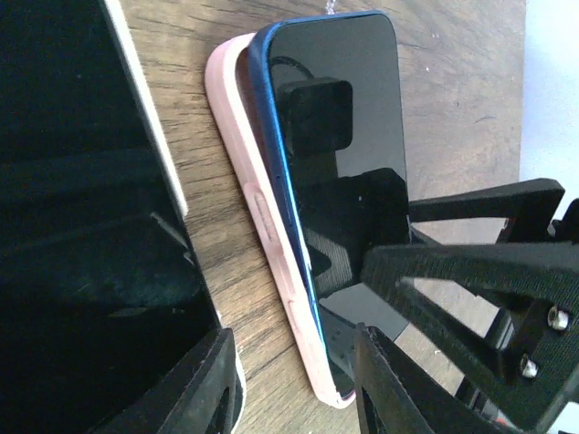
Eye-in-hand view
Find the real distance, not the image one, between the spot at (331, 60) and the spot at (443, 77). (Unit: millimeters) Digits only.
172
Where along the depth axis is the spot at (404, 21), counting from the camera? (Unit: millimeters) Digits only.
199
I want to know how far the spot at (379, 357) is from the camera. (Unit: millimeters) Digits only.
72
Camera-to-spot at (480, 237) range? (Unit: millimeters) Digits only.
357
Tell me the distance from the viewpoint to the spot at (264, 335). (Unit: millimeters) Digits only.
130
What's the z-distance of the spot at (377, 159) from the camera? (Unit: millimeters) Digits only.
147
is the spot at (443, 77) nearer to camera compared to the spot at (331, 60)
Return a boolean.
False
